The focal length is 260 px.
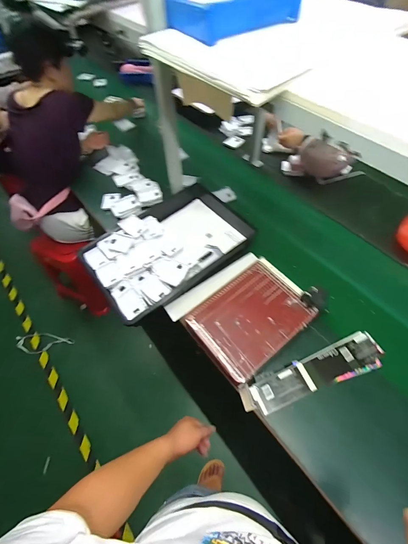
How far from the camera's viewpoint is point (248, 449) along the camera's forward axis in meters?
1.29

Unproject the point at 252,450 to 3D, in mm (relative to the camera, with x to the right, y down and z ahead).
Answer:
(236, 863, 1283)

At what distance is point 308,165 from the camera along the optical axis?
3.666 ft

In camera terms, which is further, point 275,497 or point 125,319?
point 275,497

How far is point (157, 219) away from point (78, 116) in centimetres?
57.3

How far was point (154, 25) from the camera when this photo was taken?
61.1 centimetres

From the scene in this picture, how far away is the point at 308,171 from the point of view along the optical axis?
3.763 ft

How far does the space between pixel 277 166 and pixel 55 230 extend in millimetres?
1150

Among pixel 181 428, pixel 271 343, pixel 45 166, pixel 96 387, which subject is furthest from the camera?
pixel 96 387

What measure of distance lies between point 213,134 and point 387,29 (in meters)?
0.87

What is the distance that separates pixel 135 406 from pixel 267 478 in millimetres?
729

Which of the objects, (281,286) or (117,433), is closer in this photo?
(281,286)

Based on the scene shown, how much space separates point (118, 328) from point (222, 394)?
2.372 feet

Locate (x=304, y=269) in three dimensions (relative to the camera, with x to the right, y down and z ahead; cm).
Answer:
(35.6, -0.8, 93.5)

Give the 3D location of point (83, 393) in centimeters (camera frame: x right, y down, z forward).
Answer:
(-66.2, 67.1, 145.6)

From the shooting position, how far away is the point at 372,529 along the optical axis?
70.3cm

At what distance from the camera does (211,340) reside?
0.77 meters

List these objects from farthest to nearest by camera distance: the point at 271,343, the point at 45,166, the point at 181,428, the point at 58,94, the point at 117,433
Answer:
the point at 117,433
the point at 45,166
the point at 58,94
the point at 271,343
the point at 181,428

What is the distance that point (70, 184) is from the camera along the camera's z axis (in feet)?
4.05

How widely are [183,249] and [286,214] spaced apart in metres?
0.47

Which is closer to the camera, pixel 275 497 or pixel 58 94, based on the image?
pixel 58 94

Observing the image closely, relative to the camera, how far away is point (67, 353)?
1.58 metres

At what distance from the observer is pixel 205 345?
786mm
